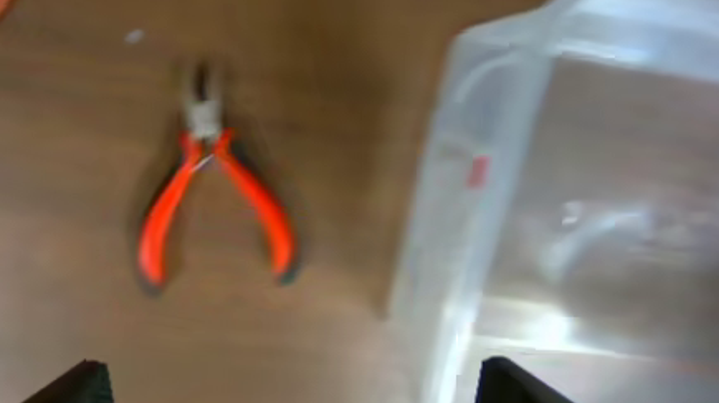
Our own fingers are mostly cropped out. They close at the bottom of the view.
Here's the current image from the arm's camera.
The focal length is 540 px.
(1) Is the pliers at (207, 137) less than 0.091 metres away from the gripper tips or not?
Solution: no
